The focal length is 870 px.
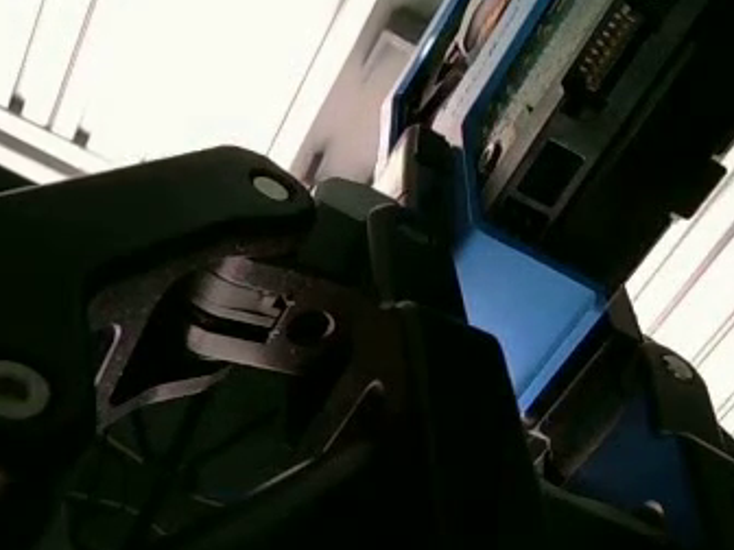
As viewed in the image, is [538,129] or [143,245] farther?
[538,129]

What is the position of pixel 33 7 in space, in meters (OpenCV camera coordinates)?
(-0.180, -0.145, 0.479)

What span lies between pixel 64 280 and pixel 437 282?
47mm

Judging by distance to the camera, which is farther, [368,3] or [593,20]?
[368,3]

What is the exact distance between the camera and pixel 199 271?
10.4cm

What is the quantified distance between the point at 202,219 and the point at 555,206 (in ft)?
0.185

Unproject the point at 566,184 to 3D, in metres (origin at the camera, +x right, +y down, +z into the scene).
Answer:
(0.030, -0.014, 0.129)

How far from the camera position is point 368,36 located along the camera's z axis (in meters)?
0.462

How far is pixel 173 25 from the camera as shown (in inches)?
18.69

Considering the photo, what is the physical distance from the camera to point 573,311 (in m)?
0.130

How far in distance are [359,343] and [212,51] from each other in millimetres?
407

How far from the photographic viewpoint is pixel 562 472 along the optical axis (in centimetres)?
12.5

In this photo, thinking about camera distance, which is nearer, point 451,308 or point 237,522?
point 237,522

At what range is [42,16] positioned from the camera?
481mm

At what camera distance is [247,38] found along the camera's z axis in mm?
473

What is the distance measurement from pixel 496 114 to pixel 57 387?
10.4 centimetres

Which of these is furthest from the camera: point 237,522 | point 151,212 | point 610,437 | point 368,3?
point 368,3

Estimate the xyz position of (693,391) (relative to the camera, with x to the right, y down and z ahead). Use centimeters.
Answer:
(4.7, 1.7, 12.1)

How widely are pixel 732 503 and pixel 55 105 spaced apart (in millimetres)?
481

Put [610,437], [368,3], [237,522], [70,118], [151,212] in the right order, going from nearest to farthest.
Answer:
[237,522] < [151,212] < [610,437] < [368,3] < [70,118]

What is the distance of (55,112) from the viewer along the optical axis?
1.663 feet

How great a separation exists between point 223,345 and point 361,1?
38.2cm

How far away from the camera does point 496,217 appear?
0.133m
